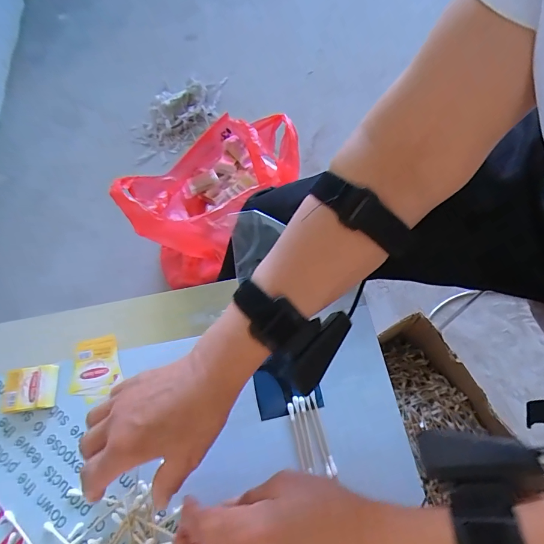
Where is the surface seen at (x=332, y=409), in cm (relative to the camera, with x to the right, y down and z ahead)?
(5.5, 12.6, 34.0)

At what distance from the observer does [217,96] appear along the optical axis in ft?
4.041

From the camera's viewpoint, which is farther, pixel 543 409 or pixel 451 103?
pixel 543 409

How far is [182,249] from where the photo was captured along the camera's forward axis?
2.597 feet

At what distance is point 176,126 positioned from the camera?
1136 mm

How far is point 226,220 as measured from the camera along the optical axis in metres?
0.726

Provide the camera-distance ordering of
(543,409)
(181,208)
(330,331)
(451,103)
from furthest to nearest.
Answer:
(181,208) > (543,409) > (330,331) > (451,103)

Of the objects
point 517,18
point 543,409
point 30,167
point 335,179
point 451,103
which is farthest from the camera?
point 30,167

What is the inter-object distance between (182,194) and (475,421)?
0.768 meters

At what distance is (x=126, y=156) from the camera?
3.813 ft

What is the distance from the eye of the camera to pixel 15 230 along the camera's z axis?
1099 millimetres

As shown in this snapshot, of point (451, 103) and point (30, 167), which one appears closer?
point (451, 103)

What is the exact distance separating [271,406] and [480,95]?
0.940 ft

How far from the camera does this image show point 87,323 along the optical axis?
39.1 cm

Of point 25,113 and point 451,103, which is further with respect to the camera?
point 25,113

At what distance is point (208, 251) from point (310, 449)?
55.3 cm

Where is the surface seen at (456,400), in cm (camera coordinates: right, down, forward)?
(33.1, 23.0, 66.4)

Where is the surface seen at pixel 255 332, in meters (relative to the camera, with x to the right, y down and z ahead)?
(-0.012, 0.043, 0.262)

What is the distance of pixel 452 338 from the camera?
812mm

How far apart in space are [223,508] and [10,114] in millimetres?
1491

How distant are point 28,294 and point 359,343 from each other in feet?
3.493

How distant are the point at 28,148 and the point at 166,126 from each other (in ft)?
1.624

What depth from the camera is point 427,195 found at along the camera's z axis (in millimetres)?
258
